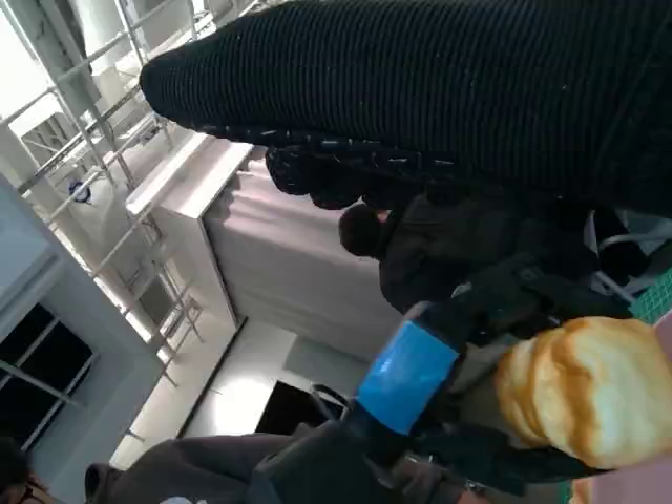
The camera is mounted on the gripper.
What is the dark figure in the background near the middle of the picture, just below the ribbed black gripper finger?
It is a person wearing dark clothing.
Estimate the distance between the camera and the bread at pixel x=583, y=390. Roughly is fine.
16cm.
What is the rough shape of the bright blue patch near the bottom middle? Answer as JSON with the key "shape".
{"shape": "rectangle"}
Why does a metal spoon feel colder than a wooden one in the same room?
Metal conducts heat away from your hand faster than wood does.
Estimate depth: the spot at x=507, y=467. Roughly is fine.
19cm.
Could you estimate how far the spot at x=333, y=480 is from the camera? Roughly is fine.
17cm.
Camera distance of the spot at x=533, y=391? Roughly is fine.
18cm.
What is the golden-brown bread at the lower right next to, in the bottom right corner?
A pink surface
